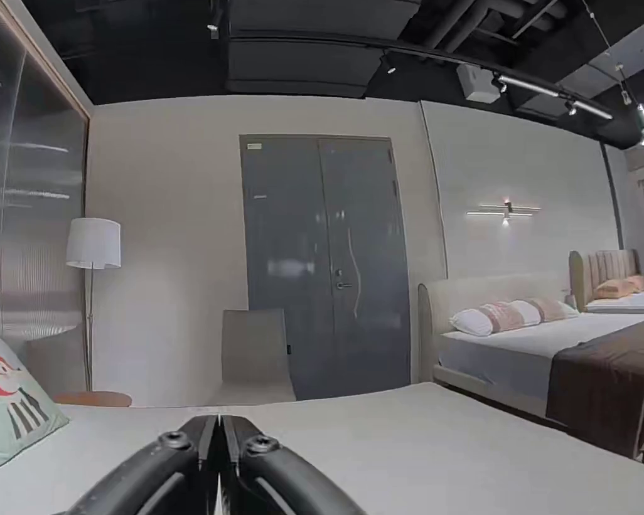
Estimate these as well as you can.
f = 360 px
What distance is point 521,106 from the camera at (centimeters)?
Around 390 centimeters
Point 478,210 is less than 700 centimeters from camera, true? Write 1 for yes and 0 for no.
1
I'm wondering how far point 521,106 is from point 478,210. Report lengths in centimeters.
Around 169 centimeters
